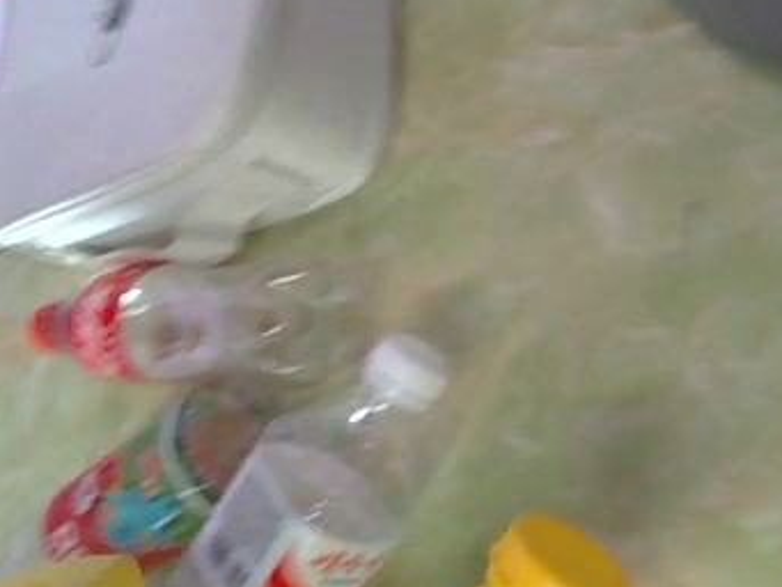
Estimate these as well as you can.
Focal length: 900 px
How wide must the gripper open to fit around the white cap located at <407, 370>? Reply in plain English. 3.1cm
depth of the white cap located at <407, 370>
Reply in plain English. About 34.9cm.
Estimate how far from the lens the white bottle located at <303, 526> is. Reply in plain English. Somewhere near 33.7cm.
